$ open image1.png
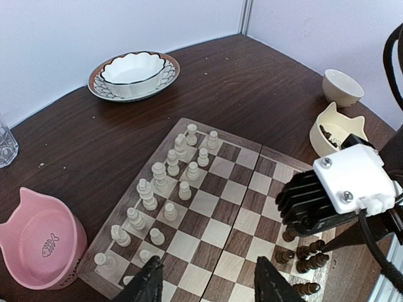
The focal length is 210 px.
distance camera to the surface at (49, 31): 31 centimeters
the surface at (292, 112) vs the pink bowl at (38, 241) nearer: The pink bowl at (38, 241)
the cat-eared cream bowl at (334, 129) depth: 40 centimeters
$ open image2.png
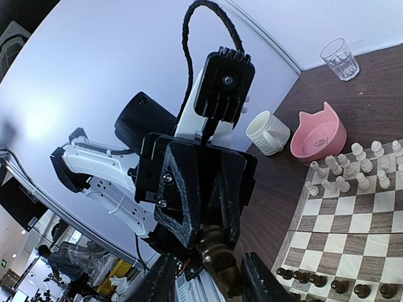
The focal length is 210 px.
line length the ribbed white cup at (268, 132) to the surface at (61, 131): 66 centimeters
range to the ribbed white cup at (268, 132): 51 centimeters
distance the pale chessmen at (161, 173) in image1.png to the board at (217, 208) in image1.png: 8 centimeters
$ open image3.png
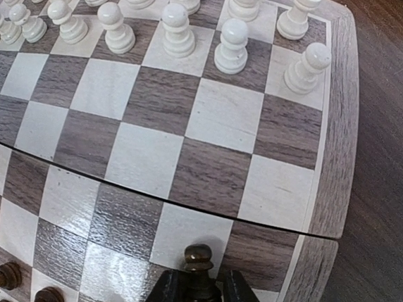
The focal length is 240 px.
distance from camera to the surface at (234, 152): 10 centimeters
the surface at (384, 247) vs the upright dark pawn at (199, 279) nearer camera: The upright dark pawn at (199, 279)
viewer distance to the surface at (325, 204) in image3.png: 10 centimeters
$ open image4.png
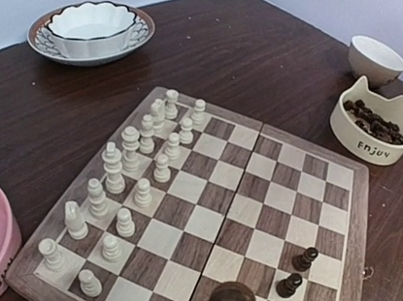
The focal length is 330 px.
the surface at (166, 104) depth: 39 centimeters
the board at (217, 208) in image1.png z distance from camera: 26 centimeters
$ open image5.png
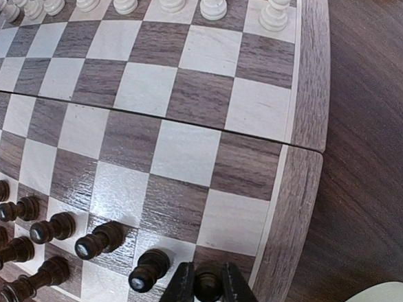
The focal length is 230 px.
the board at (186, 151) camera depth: 11 centimeters
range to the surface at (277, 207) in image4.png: 31 centimeters
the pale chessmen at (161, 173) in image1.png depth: 24 centimeters
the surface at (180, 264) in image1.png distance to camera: 21 centimeters
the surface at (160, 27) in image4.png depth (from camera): 58 centimeters
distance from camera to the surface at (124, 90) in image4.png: 43 centimeters
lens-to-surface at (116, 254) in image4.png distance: 24 centimeters
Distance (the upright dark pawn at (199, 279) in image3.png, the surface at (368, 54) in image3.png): 19 centimeters
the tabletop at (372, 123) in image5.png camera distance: 13 centimeters
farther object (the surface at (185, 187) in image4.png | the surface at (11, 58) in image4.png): The surface at (11, 58) in image4.png
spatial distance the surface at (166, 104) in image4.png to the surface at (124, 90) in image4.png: 8 centimeters
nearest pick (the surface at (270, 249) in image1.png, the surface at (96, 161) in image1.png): The surface at (270, 249) in image1.png
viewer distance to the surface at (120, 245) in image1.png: 22 centimeters
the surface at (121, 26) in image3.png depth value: 10 centimeters
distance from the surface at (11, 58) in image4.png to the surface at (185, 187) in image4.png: 38 centimeters
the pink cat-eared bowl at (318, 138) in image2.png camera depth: 42 centimeters
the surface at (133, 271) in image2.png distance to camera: 78 centimeters
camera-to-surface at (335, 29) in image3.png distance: 11 centimeters
